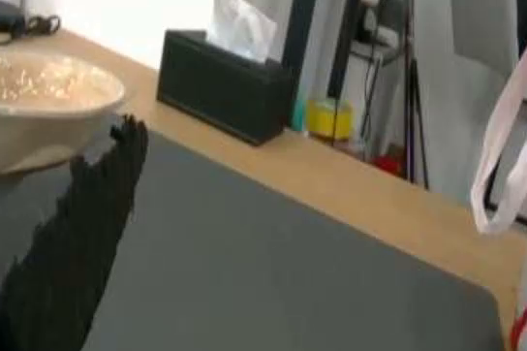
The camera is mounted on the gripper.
Given the bowl and the tissue box, return the one farther from the camera.
The tissue box.

Tell me the actual length of the tissue box.
~0.227 m.

Judging from the image, how far is the bowl at (7, 111) from the tissue box at (242, 96)?
~0.377 m.

